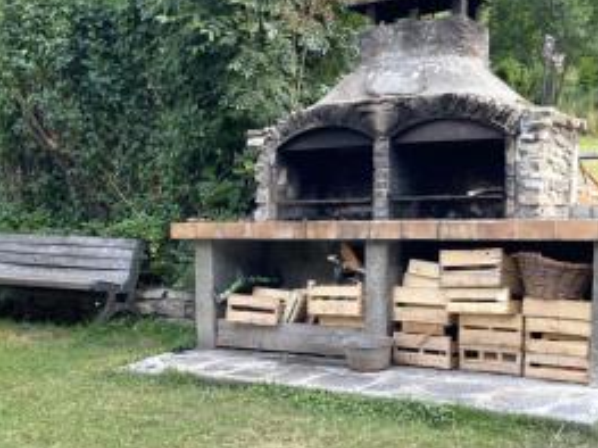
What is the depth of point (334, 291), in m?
5.14
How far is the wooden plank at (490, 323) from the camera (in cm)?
473.4
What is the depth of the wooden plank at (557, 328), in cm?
450.8
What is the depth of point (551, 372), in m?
4.55
